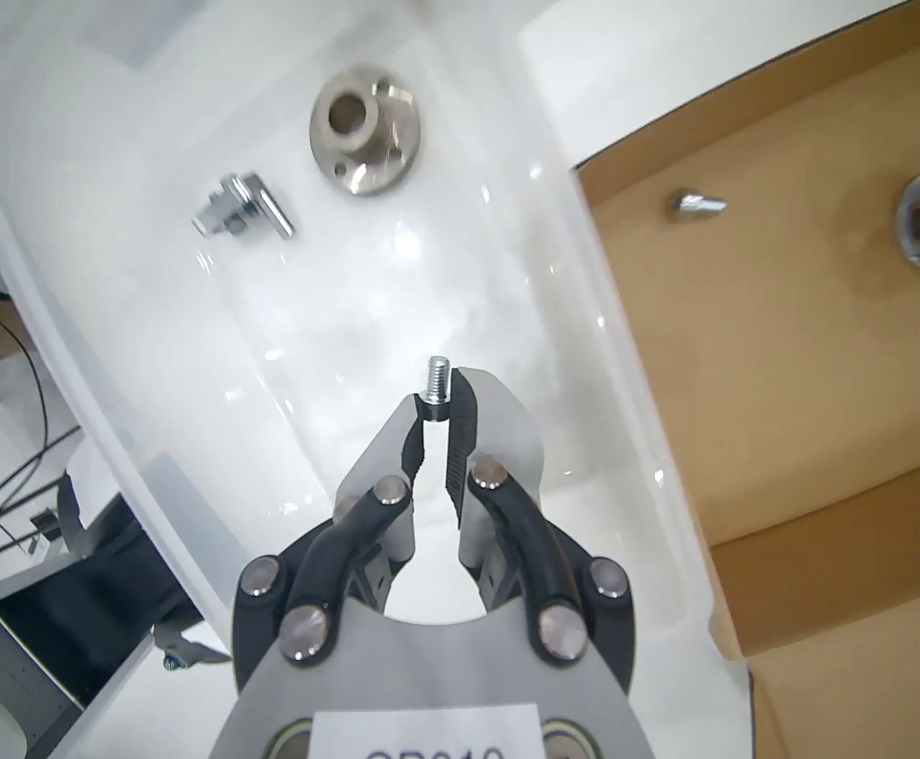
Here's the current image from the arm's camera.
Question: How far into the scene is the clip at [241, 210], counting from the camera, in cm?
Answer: 18.5 centimeters

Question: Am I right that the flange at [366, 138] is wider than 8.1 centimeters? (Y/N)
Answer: N

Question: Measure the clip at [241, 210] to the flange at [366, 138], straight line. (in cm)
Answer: 8.3 centimeters

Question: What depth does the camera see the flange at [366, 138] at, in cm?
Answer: 16.0 centimeters

